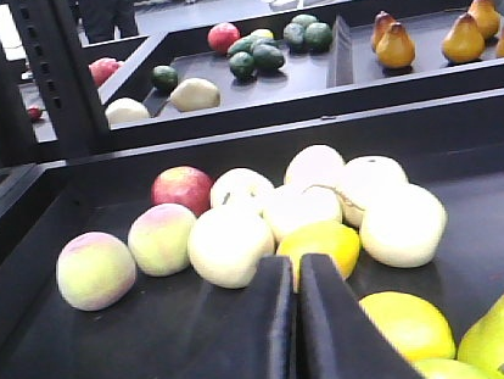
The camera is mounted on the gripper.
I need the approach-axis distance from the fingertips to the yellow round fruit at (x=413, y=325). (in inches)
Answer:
10.3 inches or so.
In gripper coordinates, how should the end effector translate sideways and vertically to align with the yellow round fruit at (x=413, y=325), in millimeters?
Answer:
The gripper should go 92 millimeters right and 207 millimeters down.
